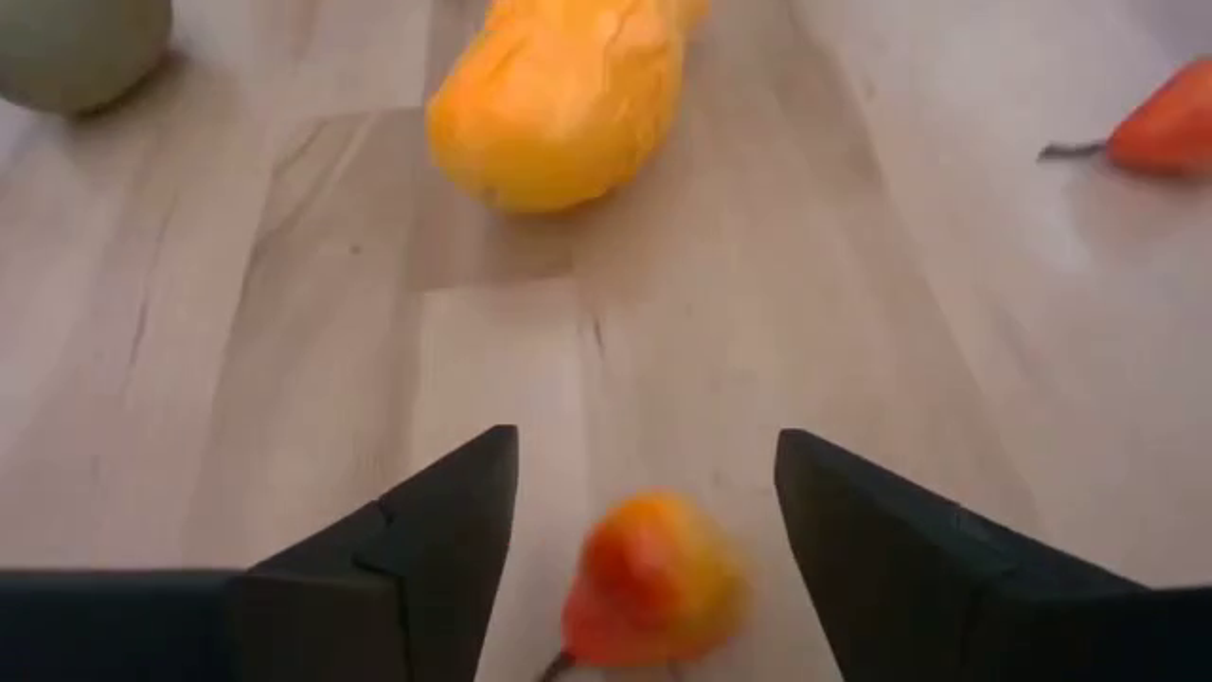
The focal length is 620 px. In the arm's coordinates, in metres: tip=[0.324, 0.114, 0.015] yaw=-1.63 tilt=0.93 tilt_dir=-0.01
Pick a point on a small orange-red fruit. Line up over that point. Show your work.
Small orange-red fruit: at (652, 580)
Spot straight below the gripper: (660, 502)
Offset right in the image ≈ -0.003 m
Offset up in the image ≈ -0.021 m
Image right, in the arm's axes = (cos(yaw), sin(yaw)) = (cos(-1.63), sin(-1.63)) = (-0.059, -0.998)
Image up, in the arm's axes = (-sin(yaw), cos(yaw)) = (0.998, -0.059)
Move = offset right × image right + offset up × image up = -0.003 × (-0.059, -0.998) + (-0.021) × (0.998, -0.059) = (-0.021, 0.004) m
Target = tip + move = (0.324, 0.114) + (-0.021, 0.004) = (0.303, 0.118) m
Distance to move = √((-0.021)² + 0.004²) = 0.021 m
Lined up before moving (within 0.02 m)? 0.021 ≥ 0.02, so no
